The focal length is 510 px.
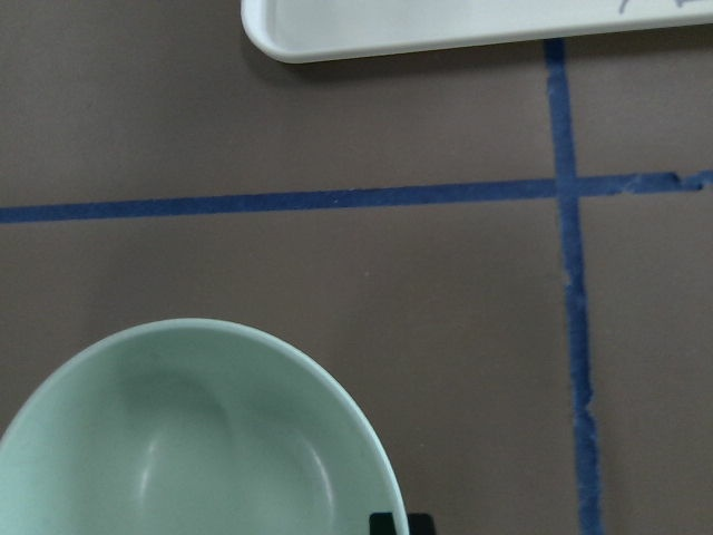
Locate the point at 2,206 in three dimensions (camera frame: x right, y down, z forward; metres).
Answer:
(-0.214, -0.036, 0.309)

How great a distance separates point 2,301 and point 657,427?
13.72 inches

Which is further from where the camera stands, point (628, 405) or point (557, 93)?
point (557, 93)

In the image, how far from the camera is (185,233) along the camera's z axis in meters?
0.282

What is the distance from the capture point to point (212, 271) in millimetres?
276

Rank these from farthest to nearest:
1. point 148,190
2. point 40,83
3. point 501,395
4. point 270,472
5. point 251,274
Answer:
point 40,83 > point 148,190 > point 251,274 > point 501,395 > point 270,472

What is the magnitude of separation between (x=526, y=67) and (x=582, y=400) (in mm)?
164

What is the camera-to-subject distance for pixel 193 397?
208mm

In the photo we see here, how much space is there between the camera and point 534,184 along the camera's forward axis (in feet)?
0.822

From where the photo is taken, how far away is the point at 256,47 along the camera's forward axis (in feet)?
0.958

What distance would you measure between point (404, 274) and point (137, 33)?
0.720 feet

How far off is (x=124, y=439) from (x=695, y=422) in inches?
9.45

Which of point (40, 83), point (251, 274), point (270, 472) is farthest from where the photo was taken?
point (40, 83)

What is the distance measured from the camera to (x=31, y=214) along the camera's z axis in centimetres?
30.4

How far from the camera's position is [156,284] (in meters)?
0.281

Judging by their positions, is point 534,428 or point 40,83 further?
point 40,83

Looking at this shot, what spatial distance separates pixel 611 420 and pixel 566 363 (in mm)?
30

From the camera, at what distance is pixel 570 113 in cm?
25.2

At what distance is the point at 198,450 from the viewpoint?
0.706 ft

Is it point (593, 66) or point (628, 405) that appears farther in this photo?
point (593, 66)

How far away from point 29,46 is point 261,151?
7.04 inches

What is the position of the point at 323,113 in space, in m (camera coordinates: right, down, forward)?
(-0.018, -0.082, 0.278)

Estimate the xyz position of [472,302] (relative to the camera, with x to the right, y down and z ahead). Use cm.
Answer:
(5.5, 1.8, 24.7)
